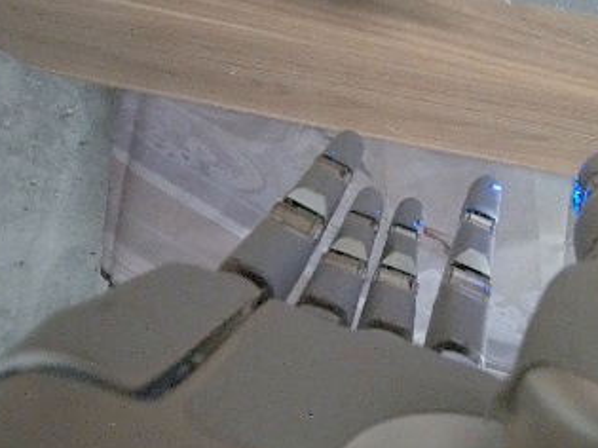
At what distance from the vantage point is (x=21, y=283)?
1.850ft

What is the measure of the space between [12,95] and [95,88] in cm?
10.6

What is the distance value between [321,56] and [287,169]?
0.167 meters

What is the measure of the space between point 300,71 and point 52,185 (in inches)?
14.46

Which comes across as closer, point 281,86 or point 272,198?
point 281,86

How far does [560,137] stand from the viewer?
0.313 m

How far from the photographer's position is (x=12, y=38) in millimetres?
451

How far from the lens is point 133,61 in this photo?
419 millimetres

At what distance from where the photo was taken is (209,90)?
437 millimetres

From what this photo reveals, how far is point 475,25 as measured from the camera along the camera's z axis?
0.713 feet

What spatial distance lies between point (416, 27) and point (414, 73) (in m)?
0.052

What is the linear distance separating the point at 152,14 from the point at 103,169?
0.361 meters

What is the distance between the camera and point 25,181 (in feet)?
1.784

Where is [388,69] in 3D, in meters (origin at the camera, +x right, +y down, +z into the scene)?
(0.064, -0.101, 0.293)

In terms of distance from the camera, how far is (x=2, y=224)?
528 mm

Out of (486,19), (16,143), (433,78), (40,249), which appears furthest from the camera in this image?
(40,249)

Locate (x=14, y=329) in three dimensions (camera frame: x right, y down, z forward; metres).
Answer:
(-0.299, 0.109, 0.567)

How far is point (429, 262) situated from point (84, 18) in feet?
1.109

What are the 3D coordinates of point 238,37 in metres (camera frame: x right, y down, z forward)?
(-0.037, -0.120, 0.317)

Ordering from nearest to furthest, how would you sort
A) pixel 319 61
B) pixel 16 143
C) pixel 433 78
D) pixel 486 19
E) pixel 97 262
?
pixel 486 19 < pixel 433 78 < pixel 319 61 < pixel 16 143 < pixel 97 262

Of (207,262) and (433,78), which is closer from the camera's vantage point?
(433,78)

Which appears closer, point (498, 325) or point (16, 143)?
point (498, 325)

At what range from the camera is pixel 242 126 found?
476 millimetres
